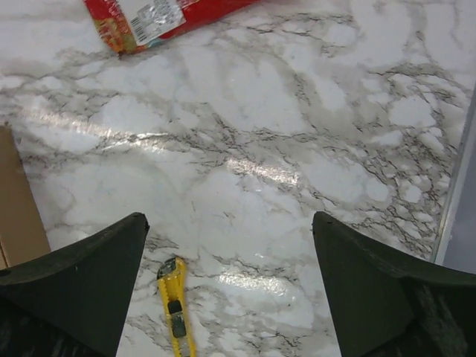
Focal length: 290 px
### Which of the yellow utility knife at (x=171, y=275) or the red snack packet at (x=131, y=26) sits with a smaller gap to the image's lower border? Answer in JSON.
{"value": "the yellow utility knife"}

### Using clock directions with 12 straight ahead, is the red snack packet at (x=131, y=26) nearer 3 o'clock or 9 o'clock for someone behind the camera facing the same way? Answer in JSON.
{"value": "9 o'clock"}

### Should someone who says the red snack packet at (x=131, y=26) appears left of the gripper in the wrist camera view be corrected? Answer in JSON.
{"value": "no"}

